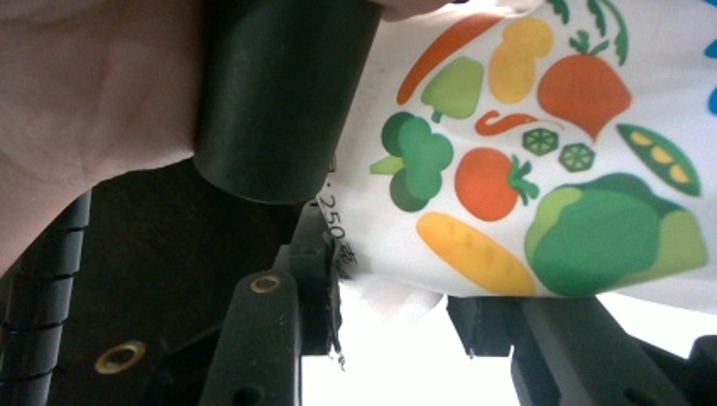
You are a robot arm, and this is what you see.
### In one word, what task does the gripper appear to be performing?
Grasping

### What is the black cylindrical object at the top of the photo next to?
The black cylindrical object is next to a person's hand and the white printed packaging.

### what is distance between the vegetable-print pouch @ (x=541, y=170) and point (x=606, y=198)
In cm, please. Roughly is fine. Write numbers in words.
one centimetre

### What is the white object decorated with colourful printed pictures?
It is a pouch or bag printed with illustrations of vegetables.

